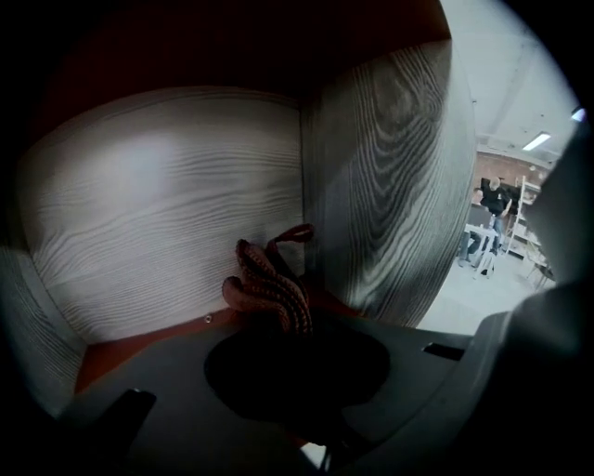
How far does the upright divider @ (390, 176) lie from the point of view of this shot? Report lengths in inches. Round it. Answer in JSON.

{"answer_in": 3}

Which has the larger distance to the camera, the surface at (326, 239) or the surface at (355, 242)? Answer in JSON.

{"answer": "surface at (326, 239)"}

the depth at the reddish-brown striped cloth @ (269, 284)? Report lengths in inches. Round it. Answer in JSON.

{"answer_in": 4}

Checking: how far is the surface at (372, 191) from my camera right now? Report lengths in inches. Round it. Answer in JSON.

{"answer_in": 3}

Is it the surface at (183, 167) or the surface at (317, 135) that's farther from the camera? Answer in JSON.

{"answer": "surface at (317, 135)"}

How far off is the surface at (384, 144) from whoever took this picture? Report lengths in inches. Round it. Answer in JSON.

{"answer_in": 3}

